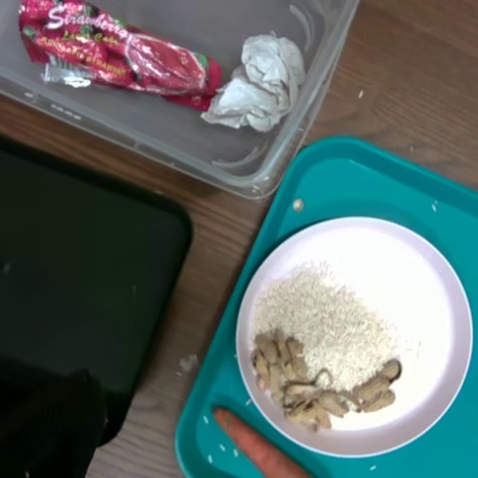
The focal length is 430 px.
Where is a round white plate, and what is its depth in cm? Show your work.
Location: (381, 259)
Edge pixels: (237, 337), (472, 337)
Size in pixels = 472 - 237 = 235 px
Real size ~ 18.6 cm
Distance = focal length * real size / size in pixels = 430 * 18.6 / 235 = 34.0 cm
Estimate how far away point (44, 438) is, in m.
0.074
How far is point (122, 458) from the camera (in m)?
0.338
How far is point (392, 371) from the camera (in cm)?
34.6
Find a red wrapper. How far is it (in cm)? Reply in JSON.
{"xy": [92, 48], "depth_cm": 30.5}
